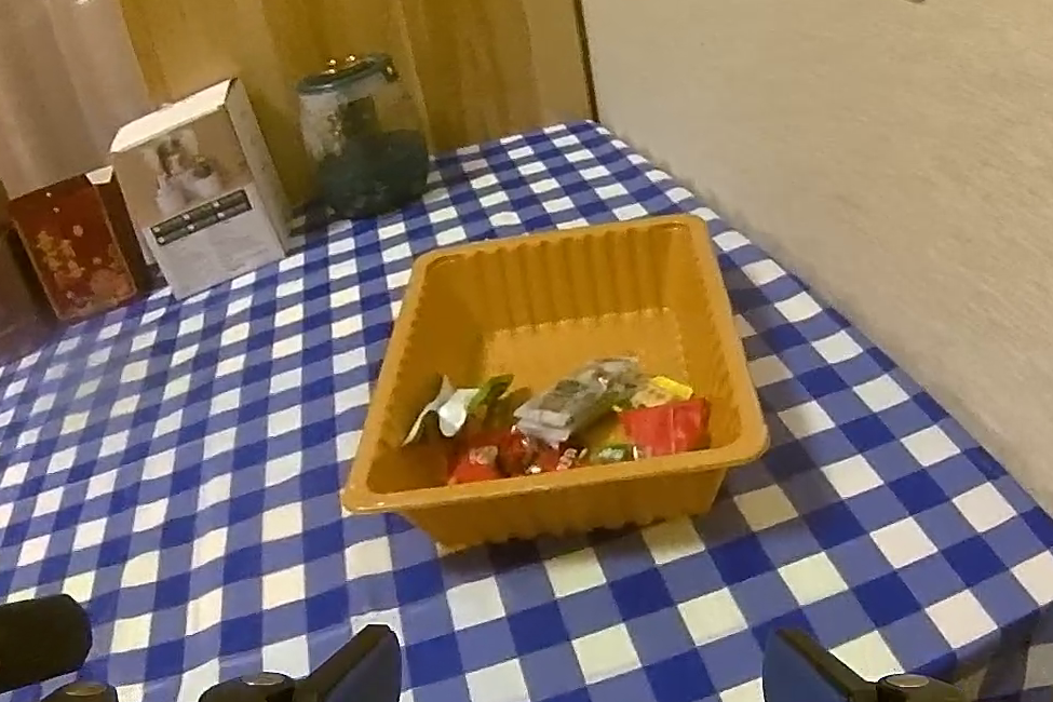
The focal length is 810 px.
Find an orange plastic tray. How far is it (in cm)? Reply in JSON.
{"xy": [532, 307], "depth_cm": 60.1}
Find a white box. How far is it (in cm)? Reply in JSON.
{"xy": [197, 176], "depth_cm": 70.6}
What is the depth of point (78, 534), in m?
0.52
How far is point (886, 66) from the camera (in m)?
0.40
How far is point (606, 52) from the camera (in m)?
0.84
